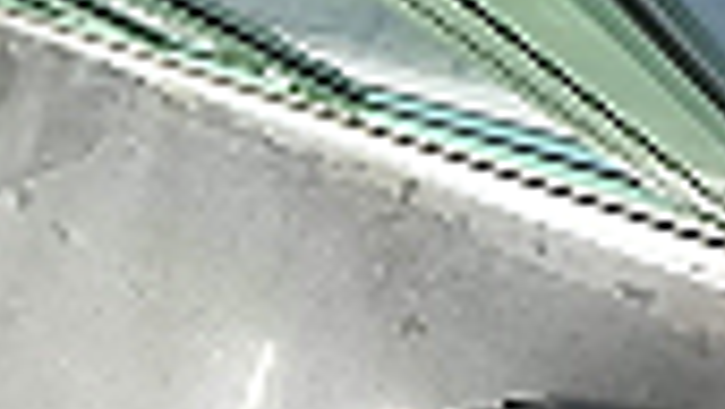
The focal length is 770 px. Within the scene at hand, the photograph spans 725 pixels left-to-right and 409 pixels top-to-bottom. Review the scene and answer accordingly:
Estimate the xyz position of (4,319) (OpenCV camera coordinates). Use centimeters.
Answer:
(-113.0, 35.8, 256.4)

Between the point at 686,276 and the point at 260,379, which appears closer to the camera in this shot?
the point at 686,276

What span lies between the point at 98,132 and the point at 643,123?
7.019 feet

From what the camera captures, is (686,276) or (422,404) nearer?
(686,276)

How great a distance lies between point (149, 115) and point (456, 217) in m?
1.221

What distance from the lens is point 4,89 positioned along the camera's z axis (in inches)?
123.22

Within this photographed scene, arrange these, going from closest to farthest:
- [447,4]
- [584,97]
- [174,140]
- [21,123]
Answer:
[447,4] → [584,97] → [174,140] → [21,123]

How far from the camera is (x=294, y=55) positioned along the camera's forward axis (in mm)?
1502

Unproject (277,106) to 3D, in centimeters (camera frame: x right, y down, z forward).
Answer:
(-21.2, -24.8, 192.9)

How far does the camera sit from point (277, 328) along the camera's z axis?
5.651 ft

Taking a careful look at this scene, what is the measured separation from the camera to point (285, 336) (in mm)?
1700

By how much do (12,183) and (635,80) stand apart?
267.6 centimetres

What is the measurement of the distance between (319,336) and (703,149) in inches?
41.90

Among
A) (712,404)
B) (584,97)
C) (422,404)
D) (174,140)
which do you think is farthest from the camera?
(174,140)

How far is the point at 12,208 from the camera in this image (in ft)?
9.039

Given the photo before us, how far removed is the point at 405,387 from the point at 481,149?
46.1 cm

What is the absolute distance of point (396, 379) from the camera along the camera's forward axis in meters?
1.471

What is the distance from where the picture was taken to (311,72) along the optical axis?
1.529 metres

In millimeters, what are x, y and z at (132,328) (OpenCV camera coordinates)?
(-595, 316, 2087)

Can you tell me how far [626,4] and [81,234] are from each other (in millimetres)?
2191

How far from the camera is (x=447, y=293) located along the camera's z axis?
1.442m

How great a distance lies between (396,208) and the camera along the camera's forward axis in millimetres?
1582

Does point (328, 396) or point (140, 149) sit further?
point (140, 149)
